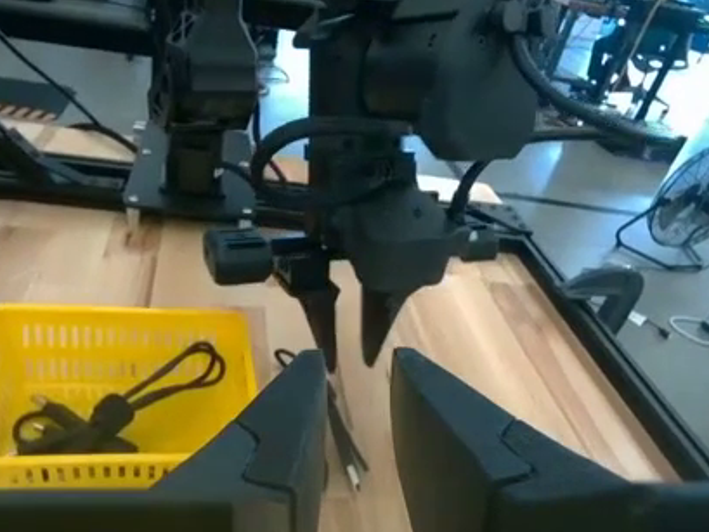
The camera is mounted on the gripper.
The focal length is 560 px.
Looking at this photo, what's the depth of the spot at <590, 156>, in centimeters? approx. 399.6 cm
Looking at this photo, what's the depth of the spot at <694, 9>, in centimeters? approx. 408.5 cm
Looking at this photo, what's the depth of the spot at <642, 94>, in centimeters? approx. 458.8 cm
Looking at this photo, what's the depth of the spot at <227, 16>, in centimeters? approx. 45.5 cm
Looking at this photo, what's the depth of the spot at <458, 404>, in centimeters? approx. 8.1 cm
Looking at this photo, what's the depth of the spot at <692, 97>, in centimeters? approx. 493.2 cm
